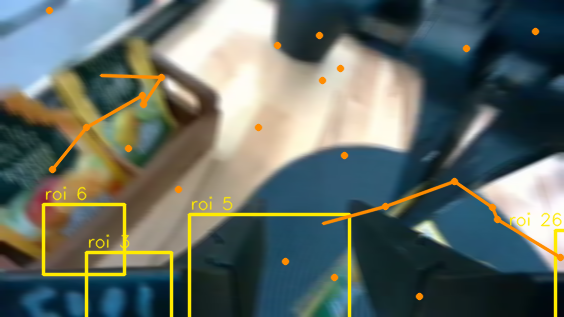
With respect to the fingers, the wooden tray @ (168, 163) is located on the left.
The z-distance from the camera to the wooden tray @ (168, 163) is 20.4cm.
